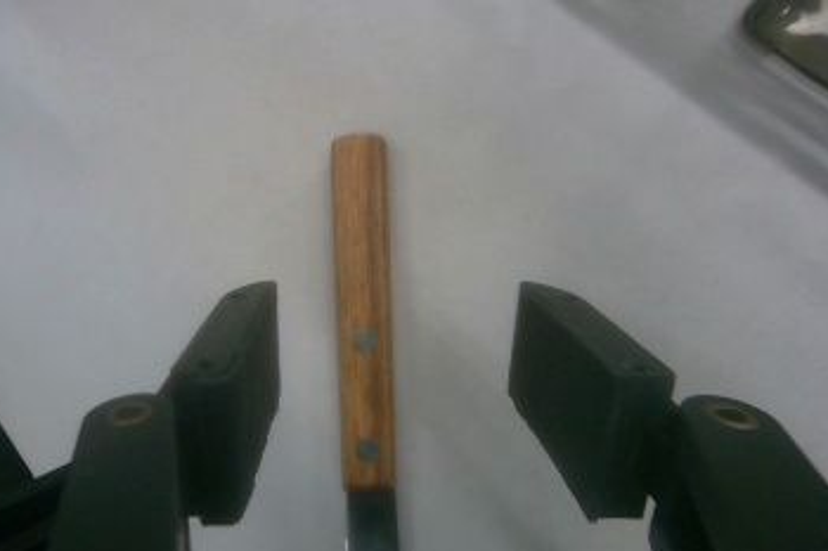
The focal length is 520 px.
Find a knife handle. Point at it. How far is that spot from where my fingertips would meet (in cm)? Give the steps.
Where the fingertips would meet: pixel (390, 314), depth ≈ 11.2 cm
Knife handle: pixel (358, 147), depth ≈ 15.0 cm
Ahead = object depth - fingertip depth = 15.0 - 11.2 = 3.8 cm
Right of the fingertips ≈ -0.6 cm
Down from the fingertips ≈ -4.6 cm
Distance = √(ahead² + right² + down²) = √(3.8² + (-0.6)² + (-4.6)²) = 6.0 cm
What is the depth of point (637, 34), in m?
0.161
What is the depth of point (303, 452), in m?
0.141
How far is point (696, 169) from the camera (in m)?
0.147
